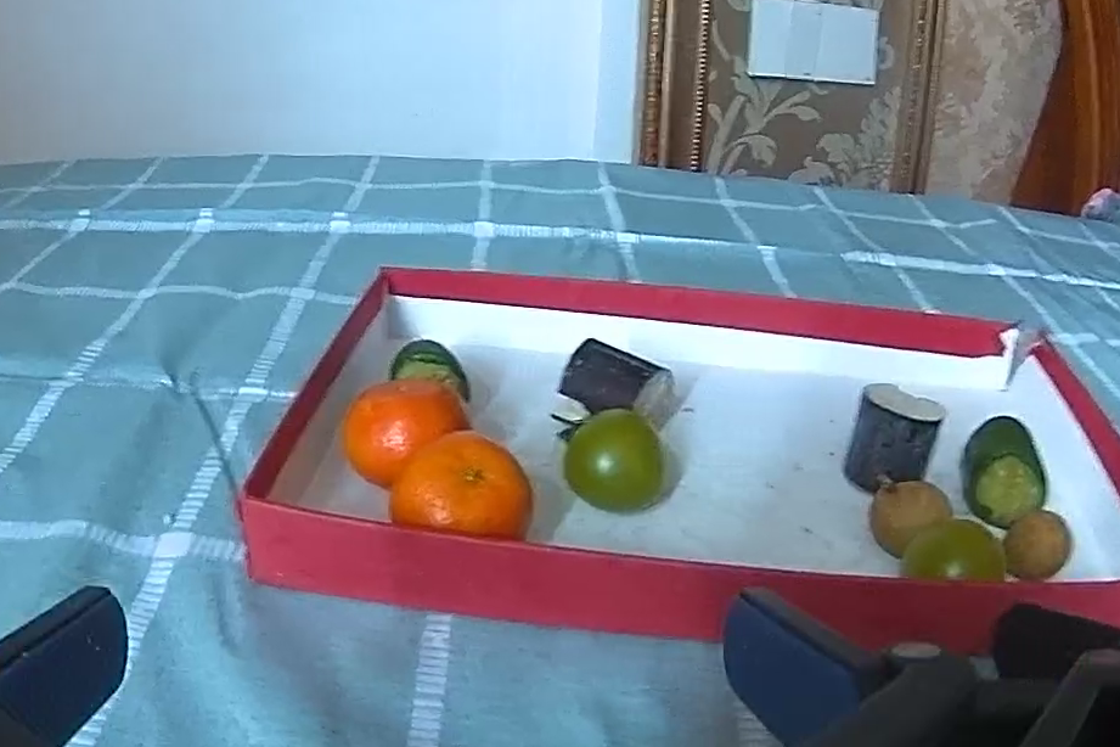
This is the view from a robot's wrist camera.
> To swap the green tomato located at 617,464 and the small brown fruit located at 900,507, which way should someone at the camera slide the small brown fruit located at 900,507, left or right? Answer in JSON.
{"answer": "left"}
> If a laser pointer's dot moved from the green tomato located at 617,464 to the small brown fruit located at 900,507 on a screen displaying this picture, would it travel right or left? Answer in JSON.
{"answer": "right"}
